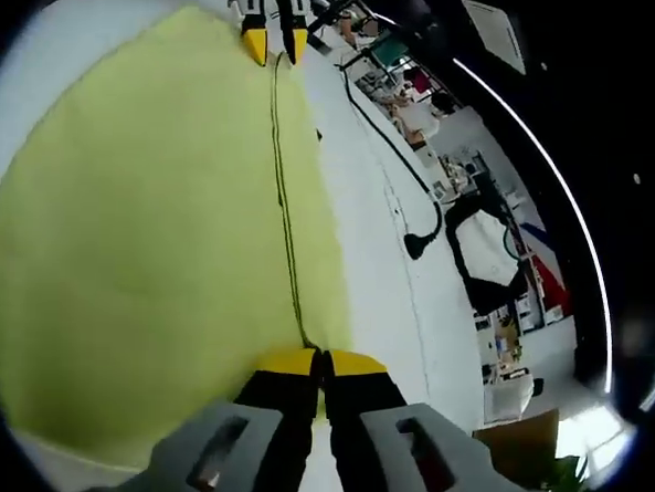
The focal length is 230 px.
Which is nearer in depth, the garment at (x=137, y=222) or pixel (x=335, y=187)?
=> The garment at (x=137, y=222).
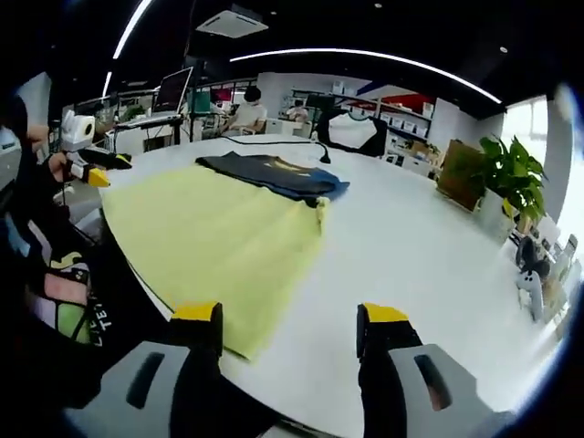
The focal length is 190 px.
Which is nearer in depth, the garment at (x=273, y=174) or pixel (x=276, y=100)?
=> The garment at (x=273, y=174).
